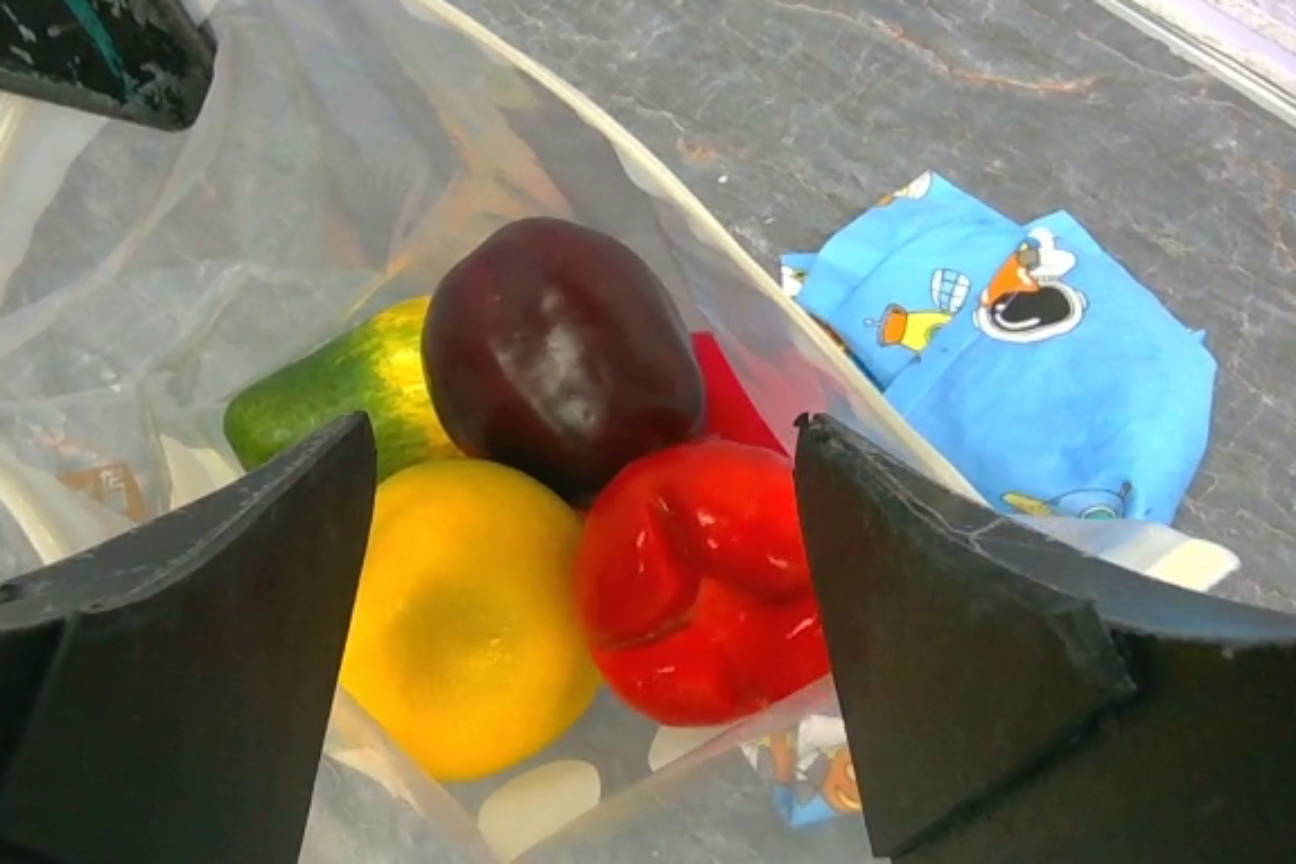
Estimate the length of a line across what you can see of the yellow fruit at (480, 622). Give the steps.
Actual span ≈ 7.1 cm
Edges: (449, 779), (512, 469)
Span in the image = √((512 - 449)² + (779 - 469)²) = 316 px
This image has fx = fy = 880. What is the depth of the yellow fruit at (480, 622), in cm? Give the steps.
Depth = focal length · actual span / span in the image = 880 · 7.1 / 316 = 19.8 cm
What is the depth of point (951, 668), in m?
0.086
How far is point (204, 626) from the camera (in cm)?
8.4
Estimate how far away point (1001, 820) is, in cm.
7.7
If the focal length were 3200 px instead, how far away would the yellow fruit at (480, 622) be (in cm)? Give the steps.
Depth = focal length · actual span / span in the image = 3200 · 7.1 / 316 = 71.9 cm
